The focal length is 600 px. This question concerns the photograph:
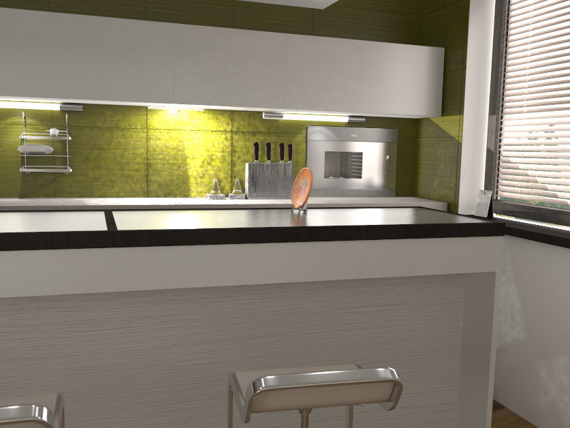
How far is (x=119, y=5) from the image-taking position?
3547mm

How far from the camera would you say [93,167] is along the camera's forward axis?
360 cm

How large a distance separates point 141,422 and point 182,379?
0.68 feet

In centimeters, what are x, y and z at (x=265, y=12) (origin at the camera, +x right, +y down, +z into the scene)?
(-12, -126, 380)

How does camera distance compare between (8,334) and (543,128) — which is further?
(543,128)

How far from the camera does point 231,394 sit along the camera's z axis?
1.83 m

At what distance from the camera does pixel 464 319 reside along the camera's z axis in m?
2.57

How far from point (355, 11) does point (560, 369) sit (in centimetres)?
252

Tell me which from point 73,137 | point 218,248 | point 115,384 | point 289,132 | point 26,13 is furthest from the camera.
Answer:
point 289,132

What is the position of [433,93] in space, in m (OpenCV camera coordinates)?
(0.95, -0.77, 3.85)

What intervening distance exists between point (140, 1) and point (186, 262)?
7.16 feet

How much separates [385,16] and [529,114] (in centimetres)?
807

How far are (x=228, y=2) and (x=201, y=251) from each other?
2238 mm

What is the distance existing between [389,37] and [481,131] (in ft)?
3.01

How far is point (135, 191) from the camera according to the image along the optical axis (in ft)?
12.1

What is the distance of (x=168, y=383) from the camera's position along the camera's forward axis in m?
2.22

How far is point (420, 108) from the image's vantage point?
12.6 feet

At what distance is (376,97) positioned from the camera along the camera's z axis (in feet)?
12.2

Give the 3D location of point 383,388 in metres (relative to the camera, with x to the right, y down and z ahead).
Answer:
(0.26, 0.45, 1.55)

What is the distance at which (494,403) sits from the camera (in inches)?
132

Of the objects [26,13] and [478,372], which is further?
[26,13]

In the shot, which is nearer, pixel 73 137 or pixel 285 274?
pixel 285 274

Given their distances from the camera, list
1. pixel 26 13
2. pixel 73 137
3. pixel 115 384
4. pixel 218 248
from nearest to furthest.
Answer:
pixel 218 248 < pixel 115 384 < pixel 26 13 < pixel 73 137
